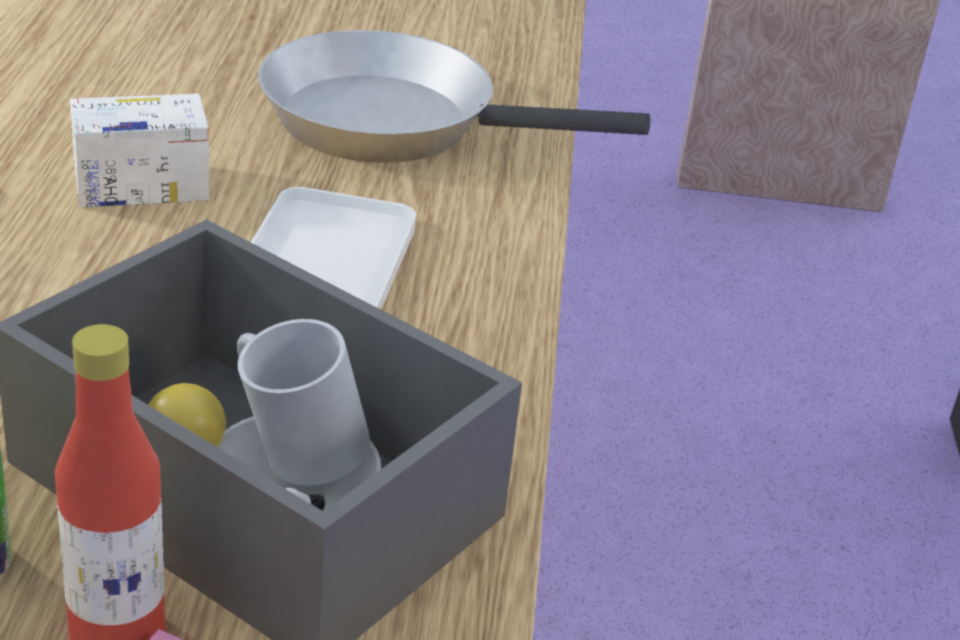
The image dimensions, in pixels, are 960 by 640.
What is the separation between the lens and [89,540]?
35.53 inches

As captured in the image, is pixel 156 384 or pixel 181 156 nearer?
pixel 156 384

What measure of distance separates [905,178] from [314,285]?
2279mm

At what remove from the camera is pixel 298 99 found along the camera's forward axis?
1.622 m

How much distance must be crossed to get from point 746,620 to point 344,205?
0.932m

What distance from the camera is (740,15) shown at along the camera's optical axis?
282.9 centimetres

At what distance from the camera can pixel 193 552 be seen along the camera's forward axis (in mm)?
1011

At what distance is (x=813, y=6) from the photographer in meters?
2.807

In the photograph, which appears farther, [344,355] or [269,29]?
[269,29]

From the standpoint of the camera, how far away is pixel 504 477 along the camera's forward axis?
108.8 cm

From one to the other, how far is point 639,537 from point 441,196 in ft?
2.804

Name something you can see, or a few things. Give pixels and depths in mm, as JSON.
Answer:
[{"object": "pan", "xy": [400, 97], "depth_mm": 1647}, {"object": "box", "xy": [140, 150], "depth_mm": 1395}]

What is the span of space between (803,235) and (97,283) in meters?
2.036

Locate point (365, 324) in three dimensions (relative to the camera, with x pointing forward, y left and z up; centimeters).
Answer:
(110.6, 8.2, -0.3)

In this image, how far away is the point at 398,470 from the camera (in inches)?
37.83

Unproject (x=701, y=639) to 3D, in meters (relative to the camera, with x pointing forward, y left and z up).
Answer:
(2.028, -0.290, -0.419)

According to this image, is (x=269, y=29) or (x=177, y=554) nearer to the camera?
(x=177, y=554)

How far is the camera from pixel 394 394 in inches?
44.03
